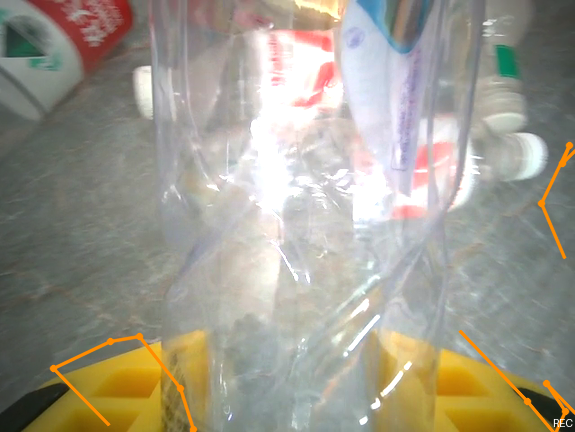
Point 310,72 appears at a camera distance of 20.5 cm.
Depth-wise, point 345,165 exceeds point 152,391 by 14.3 cm.
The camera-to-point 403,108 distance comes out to 22.1 cm.
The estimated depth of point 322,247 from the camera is 22.7 cm.
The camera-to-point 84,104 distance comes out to 24.2 cm.
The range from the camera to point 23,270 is 20.2 cm.
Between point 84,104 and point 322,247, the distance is 19.0 cm.
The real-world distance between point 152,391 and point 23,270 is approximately 18.6 cm.
